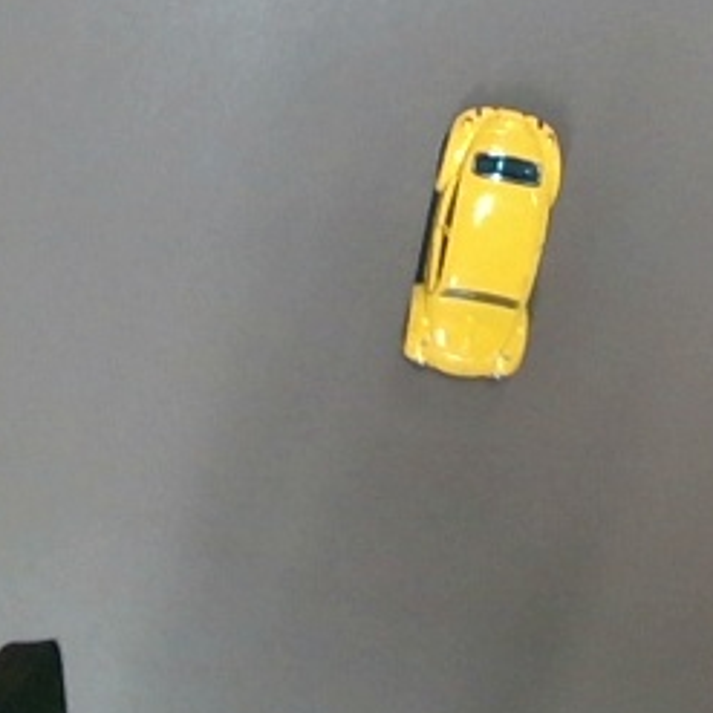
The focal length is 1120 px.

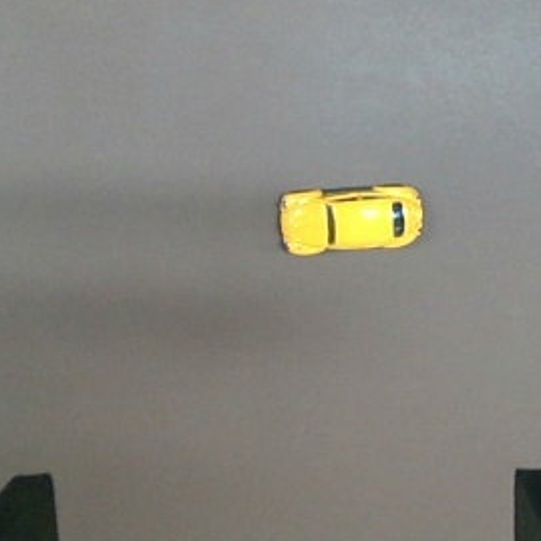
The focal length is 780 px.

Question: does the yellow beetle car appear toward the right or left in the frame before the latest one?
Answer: right

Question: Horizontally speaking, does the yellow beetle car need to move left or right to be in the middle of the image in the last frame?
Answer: left

